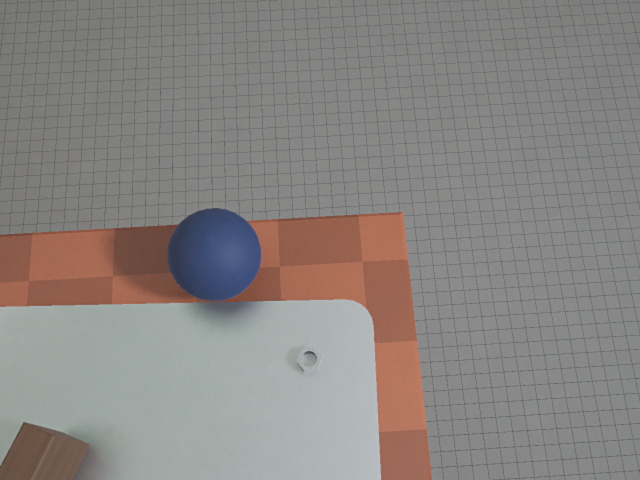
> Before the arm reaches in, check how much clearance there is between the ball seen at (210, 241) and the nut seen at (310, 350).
1.4 in
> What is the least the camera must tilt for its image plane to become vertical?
70°
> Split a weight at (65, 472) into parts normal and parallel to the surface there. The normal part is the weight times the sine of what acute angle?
0°
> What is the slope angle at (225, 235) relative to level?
22°
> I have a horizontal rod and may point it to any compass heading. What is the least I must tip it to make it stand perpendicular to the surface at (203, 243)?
82°
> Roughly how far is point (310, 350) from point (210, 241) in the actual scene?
2.5 in
